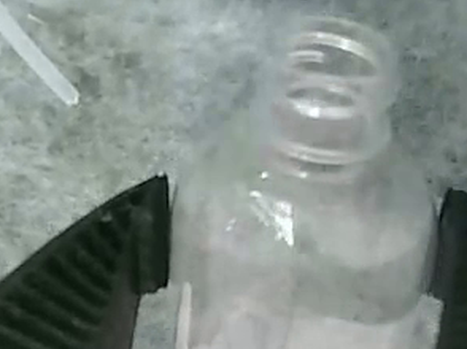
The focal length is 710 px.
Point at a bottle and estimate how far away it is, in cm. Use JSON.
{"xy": [299, 240], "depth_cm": 11.3}
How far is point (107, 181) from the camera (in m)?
0.138
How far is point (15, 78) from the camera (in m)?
0.126
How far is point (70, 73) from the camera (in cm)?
12.4
